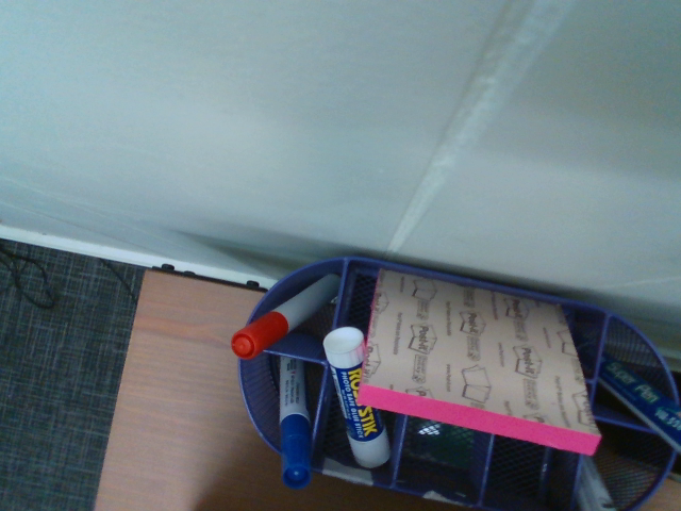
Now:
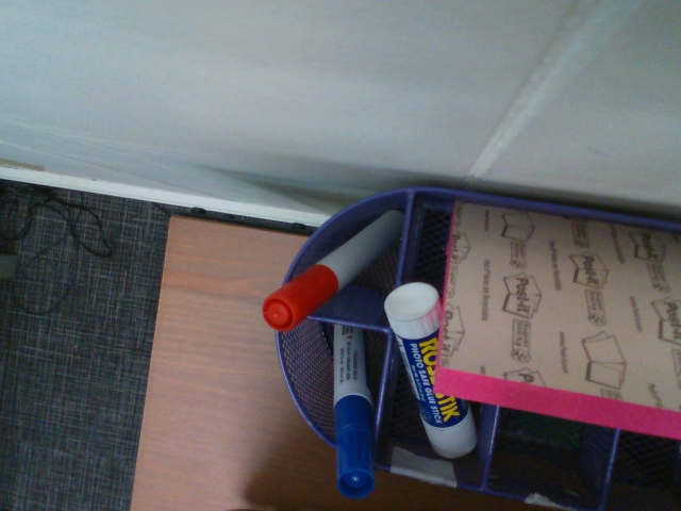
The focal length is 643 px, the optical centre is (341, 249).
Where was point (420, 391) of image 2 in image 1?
[347, 411]
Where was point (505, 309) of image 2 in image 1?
[410, 347]
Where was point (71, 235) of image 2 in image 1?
[15, 286]
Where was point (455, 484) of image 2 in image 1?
[372, 483]
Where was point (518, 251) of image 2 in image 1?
[423, 307]
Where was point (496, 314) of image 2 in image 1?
[403, 350]
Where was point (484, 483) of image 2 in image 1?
[393, 482]
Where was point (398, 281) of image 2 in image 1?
[334, 326]
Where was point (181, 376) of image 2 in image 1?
[145, 407]
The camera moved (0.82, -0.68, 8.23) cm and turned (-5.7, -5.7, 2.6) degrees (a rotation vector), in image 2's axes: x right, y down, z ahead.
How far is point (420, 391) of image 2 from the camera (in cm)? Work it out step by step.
Same point in image 1: (347, 411)
Lens distortion: small
Without the rotation = (347, 411) rotated by (5.7, 5.7, -2.6) degrees = (416, 343)
Disparity in y = 343 − 391 = -48 px
Pixels from centre = 343 − 249 = 94 px
Depth = (focal length × move down − pixels from centre × move ahead) ÷ disparity = (643 × (-0.68) − 94 × 8.23) ÷ (-48) = (-437.24 − 773.62) ÷ (-48) = -1210.86 ÷ (-48) = 25.2 cm
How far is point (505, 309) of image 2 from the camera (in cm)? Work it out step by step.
Same point in image 1: (410, 347)
Lens distortion: small
Without the rotation = (410, 347) rotated by (5.7, 5.7, -2.6) degrees = (478, 279)
Disparity in y = 279 − 309 = -30 px
Pixels from centre = 279 − 249 = 30 px
Depth = (focal length × move down − pixels from centre × move ahead) ÷ disparity = (643 × (-0.68) − 30 × 8.23) ÷ (-30) = (-437.24 − 246.9) ÷ (-30) = -684.14 ÷ (-30) = 22.8 cm
